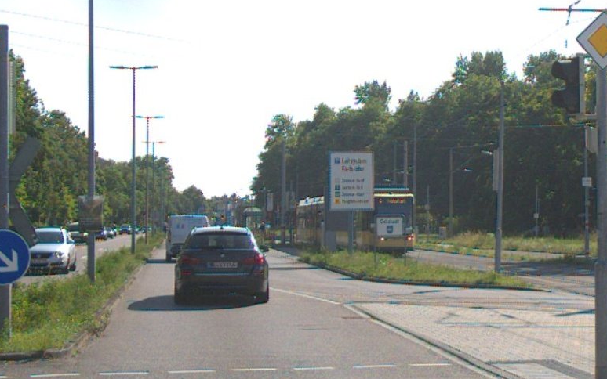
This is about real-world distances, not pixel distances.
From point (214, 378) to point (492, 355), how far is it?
4.00 m

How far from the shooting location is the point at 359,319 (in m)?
20.7

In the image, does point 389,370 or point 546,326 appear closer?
point 389,370

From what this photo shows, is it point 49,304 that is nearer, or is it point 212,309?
point 49,304

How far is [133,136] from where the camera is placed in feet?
201

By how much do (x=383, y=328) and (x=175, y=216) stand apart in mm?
36905

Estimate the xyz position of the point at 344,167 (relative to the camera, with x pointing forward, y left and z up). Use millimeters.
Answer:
(53909, -1756, 915)

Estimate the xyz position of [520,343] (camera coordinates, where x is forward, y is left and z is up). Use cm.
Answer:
(1643, -284, -192)

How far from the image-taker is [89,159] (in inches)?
1174

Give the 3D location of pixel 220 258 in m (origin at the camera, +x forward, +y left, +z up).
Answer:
(23.78, 1.55, -1.23)

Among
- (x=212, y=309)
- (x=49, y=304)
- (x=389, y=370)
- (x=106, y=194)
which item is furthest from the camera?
(x=106, y=194)

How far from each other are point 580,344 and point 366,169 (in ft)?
123

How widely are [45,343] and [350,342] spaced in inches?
165

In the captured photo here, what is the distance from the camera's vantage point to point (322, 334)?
17792 millimetres

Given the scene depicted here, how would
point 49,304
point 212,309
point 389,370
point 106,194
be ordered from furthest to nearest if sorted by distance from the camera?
1. point 106,194
2. point 212,309
3. point 49,304
4. point 389,370

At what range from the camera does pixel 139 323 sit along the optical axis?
20.0 metres

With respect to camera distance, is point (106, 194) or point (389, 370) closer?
point (389, 370)

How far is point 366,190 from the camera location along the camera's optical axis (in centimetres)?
5386

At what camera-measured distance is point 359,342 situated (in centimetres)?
1644

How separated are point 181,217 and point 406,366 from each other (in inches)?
1653

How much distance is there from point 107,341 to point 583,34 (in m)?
7.46

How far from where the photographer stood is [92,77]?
2995cm

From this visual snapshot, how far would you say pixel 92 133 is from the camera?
2990cm
